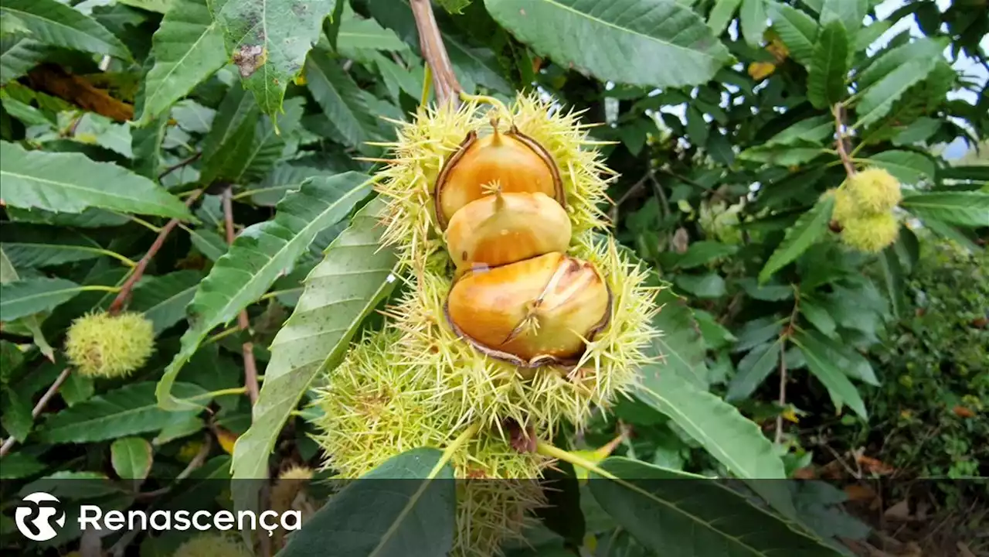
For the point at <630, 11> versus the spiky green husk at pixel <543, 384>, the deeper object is the point at <630, 11>.
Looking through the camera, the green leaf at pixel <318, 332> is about 19.9cm away.
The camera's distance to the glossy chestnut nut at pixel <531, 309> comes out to 17.5cm.
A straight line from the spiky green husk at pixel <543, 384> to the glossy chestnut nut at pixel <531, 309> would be 1.7cm long.
